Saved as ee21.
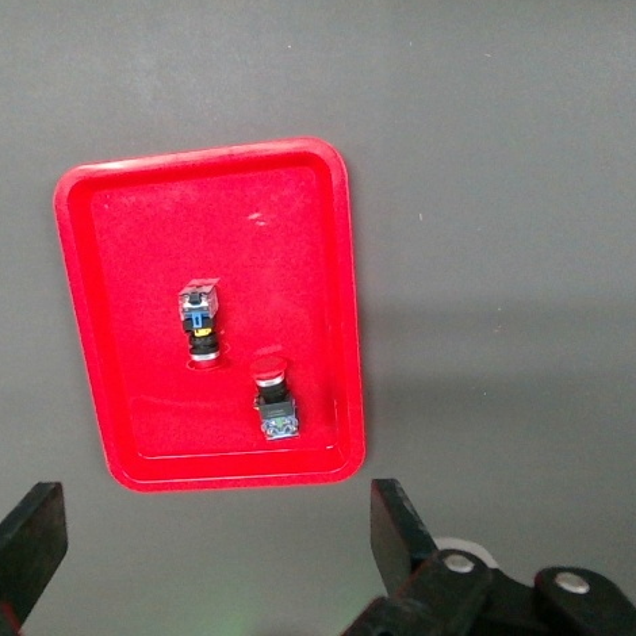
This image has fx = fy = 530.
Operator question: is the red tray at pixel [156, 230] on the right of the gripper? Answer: No
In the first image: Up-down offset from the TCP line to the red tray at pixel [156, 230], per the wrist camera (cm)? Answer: up by 11.5
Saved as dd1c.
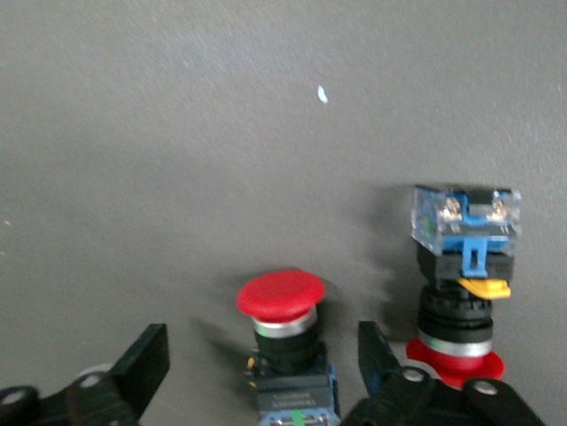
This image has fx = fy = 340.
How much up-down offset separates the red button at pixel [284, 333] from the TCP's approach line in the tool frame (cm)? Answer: up by 1.5
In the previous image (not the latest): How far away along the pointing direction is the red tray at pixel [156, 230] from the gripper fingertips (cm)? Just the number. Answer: 35.0
